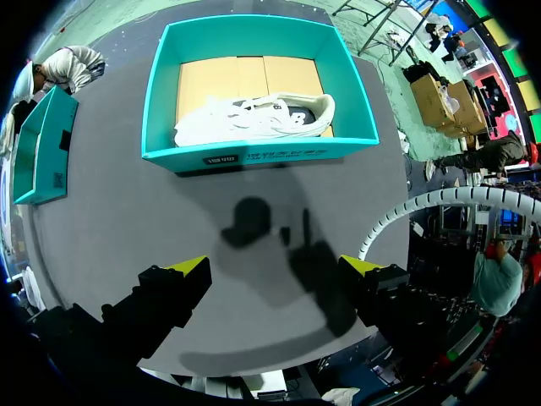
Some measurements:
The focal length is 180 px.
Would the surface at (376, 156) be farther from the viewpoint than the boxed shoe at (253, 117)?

Yes.

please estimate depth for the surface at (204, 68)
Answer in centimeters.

32.7

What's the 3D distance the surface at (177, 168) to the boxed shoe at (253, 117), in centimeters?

15.8

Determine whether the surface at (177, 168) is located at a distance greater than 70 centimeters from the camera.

No.

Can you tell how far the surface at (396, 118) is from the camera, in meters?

1.394

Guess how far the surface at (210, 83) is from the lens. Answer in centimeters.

33.1

